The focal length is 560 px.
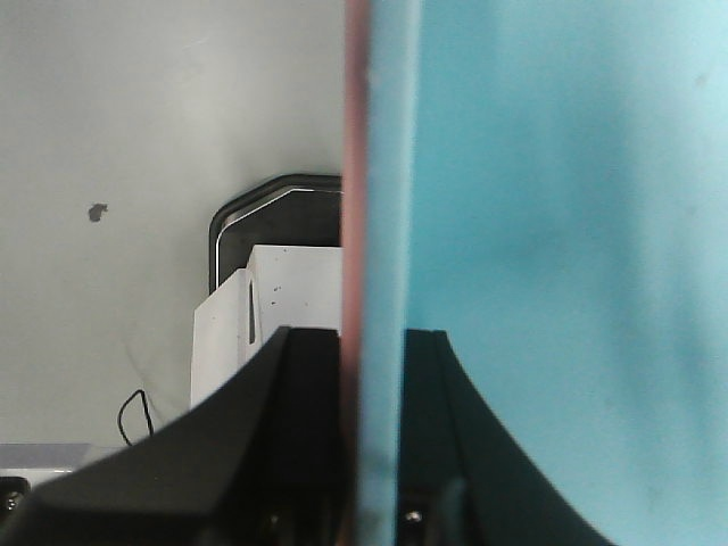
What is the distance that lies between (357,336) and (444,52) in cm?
10.2

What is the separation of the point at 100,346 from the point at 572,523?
1043 millimetres

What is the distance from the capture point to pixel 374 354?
0.091 meters

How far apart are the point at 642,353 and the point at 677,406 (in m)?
0.026

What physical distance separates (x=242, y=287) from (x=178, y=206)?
8.15 inches

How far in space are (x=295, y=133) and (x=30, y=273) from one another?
515 mm

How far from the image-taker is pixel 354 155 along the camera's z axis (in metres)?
0.090

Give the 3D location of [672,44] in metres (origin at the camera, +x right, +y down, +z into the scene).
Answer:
(0.097, -0.061, 0.169)

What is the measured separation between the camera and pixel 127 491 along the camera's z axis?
63 millimetres

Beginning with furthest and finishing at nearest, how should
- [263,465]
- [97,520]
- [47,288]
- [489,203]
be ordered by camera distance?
1. [47,288]
2. [489,203]
3. [263,465]
4. [97,520]

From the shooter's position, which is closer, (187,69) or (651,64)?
(651,64)

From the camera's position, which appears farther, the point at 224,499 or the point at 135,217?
the point at 135,217

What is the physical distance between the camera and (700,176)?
18.0cm

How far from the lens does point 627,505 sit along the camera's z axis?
19.2 centimetres

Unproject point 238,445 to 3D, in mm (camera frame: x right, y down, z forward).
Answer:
(-16, 27, 78)

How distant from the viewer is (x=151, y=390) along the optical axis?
1010 millimetres

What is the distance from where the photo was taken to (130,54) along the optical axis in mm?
950

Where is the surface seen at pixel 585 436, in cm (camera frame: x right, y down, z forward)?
(7.6, 6.1, 18.3)

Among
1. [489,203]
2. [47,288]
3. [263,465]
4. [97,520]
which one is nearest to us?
[97,520]

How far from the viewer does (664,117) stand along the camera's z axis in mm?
171

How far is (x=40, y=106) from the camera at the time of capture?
0.948 m

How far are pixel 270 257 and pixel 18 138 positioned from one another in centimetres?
49.0

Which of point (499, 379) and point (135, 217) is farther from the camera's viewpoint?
point (135, 217)
